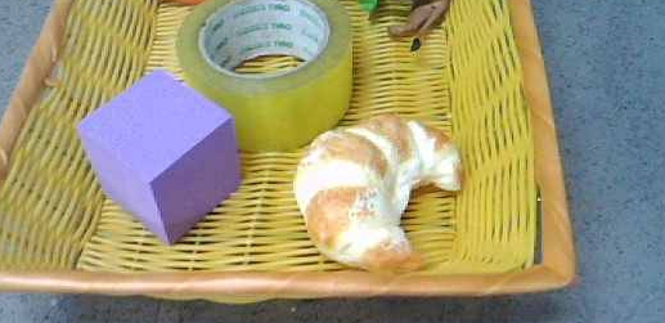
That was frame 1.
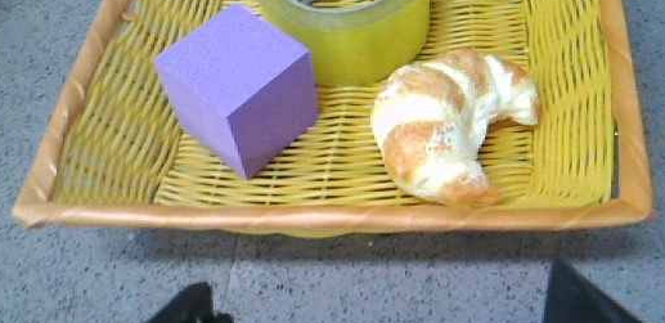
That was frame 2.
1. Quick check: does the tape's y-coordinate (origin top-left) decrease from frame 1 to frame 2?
yes
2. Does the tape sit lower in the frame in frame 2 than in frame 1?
no
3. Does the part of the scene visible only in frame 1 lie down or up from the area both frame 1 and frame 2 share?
up
